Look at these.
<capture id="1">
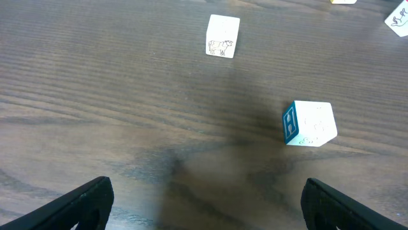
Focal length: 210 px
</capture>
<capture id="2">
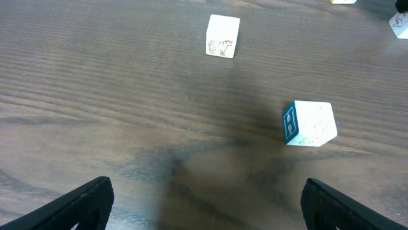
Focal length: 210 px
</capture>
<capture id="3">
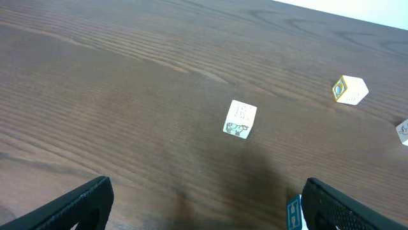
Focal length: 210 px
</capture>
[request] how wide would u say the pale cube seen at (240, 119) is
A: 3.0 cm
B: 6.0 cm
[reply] A
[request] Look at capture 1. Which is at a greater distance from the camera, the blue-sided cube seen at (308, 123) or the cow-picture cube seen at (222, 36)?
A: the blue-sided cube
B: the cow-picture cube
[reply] B
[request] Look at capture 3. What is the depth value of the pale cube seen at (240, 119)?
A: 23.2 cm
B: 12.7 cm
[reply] A
